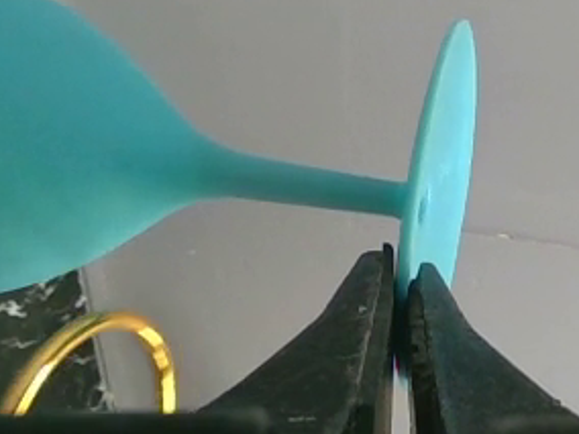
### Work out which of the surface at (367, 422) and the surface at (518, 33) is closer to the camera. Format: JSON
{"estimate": "surface at (367, 422)"}

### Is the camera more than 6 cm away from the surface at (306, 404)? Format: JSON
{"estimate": true}

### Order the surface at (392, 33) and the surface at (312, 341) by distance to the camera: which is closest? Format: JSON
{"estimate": "surface at (312, 341)"}

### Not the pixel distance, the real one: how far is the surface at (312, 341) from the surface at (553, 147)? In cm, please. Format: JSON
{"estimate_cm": 48.2}

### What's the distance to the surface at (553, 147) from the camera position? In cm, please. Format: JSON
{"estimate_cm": 54.3}

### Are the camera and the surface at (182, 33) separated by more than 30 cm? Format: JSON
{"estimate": true}

